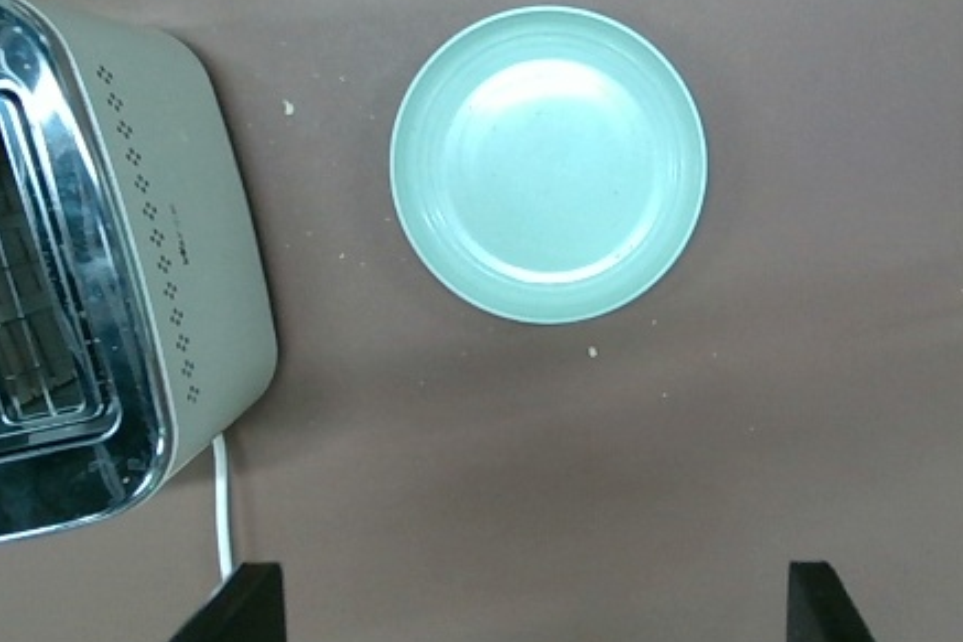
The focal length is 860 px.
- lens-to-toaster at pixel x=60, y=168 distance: 14.5 inches.
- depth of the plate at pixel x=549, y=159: 21.8 inches.
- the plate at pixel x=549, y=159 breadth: 7.8 inches.
